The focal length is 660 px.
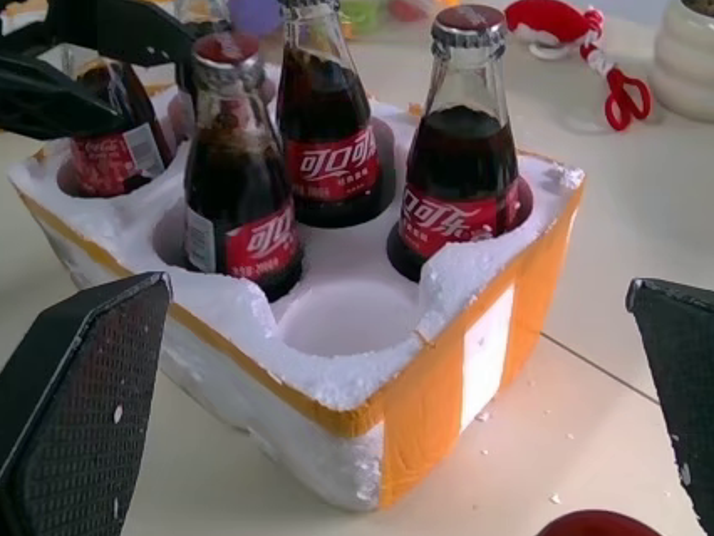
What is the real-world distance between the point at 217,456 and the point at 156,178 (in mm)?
143

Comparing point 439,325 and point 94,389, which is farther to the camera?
point 439,325

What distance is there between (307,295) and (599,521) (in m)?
0.201

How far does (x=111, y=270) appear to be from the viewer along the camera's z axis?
297 millimetres

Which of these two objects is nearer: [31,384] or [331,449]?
[31,384]

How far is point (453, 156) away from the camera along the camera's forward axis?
27.1cm

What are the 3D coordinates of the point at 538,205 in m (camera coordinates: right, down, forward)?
(0.078, -0.027, 0.289)

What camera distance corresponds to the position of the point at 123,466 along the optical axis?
7.9cm

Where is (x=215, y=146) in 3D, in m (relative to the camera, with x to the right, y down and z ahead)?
(-0.056, -0.049, 0.261)

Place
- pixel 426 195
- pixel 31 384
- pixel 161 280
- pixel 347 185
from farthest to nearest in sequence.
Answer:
pixel 347 185 → pixel 426 195 → pixel 161 280 → pixel 31 384

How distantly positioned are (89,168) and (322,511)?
7.76 inches

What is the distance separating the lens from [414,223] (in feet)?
0.966

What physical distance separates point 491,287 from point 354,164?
0.101 meters

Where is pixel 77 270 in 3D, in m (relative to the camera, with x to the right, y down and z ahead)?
(-0.148, 0.001, 0.343)

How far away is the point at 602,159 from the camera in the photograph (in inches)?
19.23

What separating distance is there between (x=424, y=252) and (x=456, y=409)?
69mm

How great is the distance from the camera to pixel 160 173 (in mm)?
336

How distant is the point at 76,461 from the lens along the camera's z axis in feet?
0.219

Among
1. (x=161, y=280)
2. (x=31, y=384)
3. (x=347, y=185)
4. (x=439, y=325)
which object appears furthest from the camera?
(x=347, y=185)

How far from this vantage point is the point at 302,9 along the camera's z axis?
0.917ft

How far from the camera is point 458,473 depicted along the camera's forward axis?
307mm

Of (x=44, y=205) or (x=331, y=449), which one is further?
(x=44, y=205)

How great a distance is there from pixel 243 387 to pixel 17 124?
13.9 cm
